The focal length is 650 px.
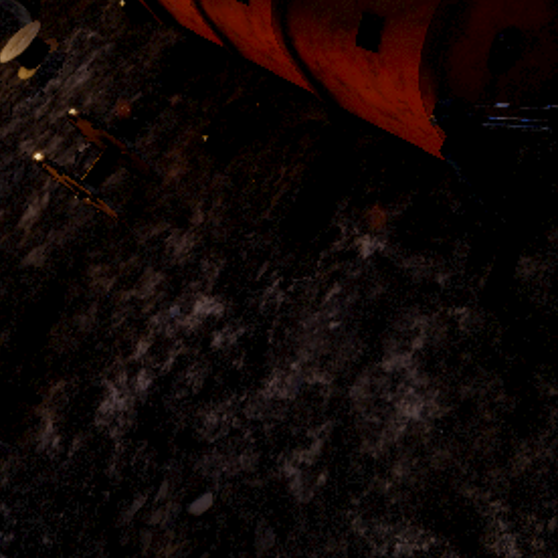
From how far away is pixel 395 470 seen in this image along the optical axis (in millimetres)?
6698

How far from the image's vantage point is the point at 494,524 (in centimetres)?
605

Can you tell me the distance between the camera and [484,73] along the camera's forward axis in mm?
6787

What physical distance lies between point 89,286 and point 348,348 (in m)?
5.02

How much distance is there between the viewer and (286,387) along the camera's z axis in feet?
25.5

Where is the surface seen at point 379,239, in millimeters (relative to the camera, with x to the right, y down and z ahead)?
(1200, -536, 8032)

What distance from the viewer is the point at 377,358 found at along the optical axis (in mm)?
7289

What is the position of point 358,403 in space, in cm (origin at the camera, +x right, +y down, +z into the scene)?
(81, 122, 721)

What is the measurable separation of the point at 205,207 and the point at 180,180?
1.05m

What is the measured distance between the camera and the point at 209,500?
24.9 feet

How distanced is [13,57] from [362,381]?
14132 mm

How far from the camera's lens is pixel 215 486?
7667 mm

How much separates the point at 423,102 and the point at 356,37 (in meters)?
1.20

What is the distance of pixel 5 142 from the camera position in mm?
15642

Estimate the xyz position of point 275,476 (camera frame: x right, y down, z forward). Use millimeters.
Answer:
(-63, 1988, 7356)

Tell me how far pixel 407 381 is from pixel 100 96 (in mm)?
10223

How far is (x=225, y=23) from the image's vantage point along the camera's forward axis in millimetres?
10258

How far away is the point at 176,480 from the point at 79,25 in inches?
547
